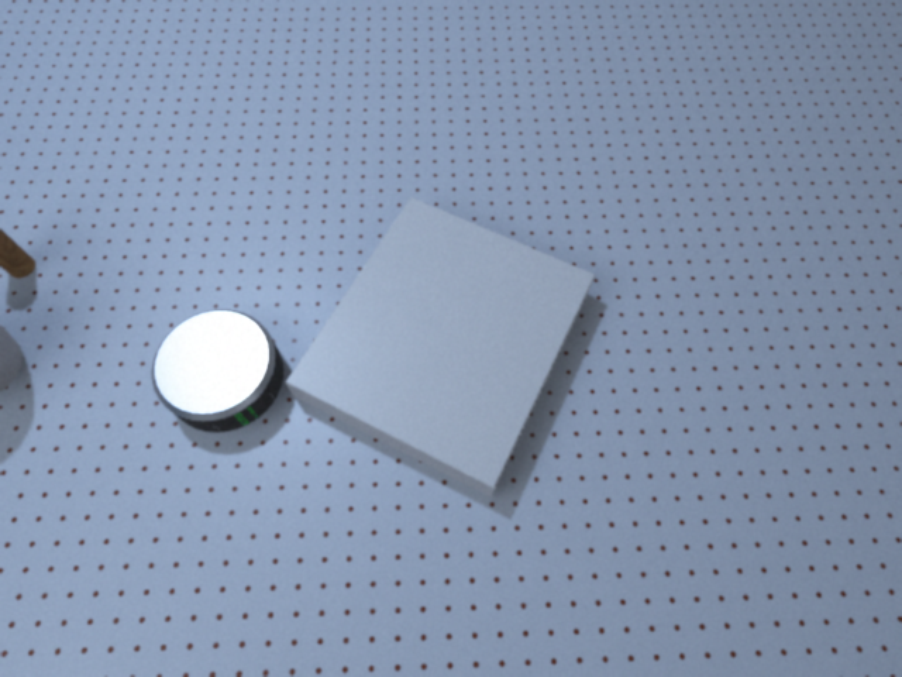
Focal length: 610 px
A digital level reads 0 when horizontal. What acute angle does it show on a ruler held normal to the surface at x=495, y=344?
about 90 degrees

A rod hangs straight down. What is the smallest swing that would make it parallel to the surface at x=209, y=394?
about 90 degrees

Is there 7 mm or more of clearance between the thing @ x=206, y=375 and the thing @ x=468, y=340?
yes

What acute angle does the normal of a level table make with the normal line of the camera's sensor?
about 26 degrees

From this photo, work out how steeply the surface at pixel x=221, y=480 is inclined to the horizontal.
about 0 degrees

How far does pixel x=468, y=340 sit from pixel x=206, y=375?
about 183 mm

